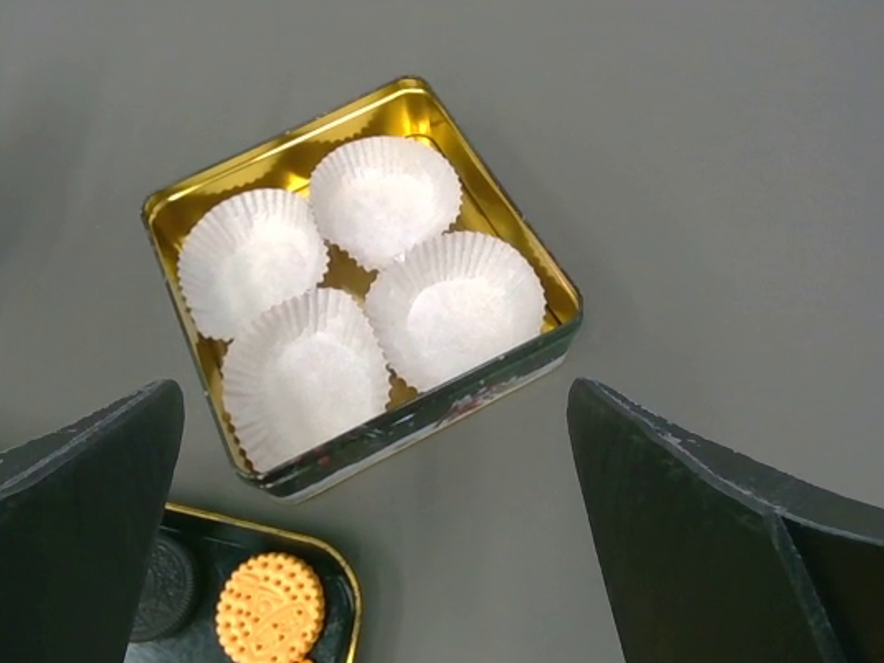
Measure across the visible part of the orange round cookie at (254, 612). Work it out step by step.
Real size ≈ 4.8 cm
Opposite edges: (217, 612), (323, 612)
Size in pixels = 323 − 217 = 106 px
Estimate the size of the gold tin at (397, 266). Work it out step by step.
Real size ≈ 17.1 cm
Opposite edges: (195, 361), (517, 211)
Size in pixels = √((517 − 195)² + (361 − 211)²) = 355 px
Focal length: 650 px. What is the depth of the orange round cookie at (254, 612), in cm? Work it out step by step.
Depth = focal length × real size ÷ size in pixels = 650 × 4.8 ÷ 106 = 29.4 cm
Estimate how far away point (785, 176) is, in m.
0.360
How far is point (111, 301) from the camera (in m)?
0.383
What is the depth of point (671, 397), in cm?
31.6
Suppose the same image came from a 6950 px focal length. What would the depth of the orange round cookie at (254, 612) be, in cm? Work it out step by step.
Depth = focal length × real size ÷ size in pixels = 6950 × 4.8 ÷ 106 = 314.7 cm
